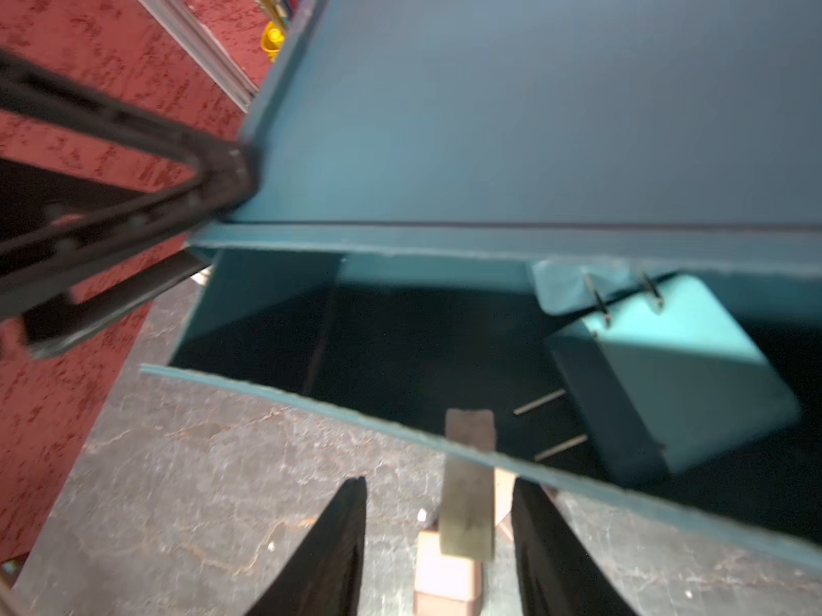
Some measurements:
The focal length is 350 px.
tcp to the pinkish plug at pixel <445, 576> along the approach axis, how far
6.3 cm
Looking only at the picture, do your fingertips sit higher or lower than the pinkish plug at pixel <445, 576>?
higher
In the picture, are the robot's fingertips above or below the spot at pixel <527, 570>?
above
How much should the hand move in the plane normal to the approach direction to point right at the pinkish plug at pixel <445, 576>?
right: 0.6 cm, down: 15.8 cm
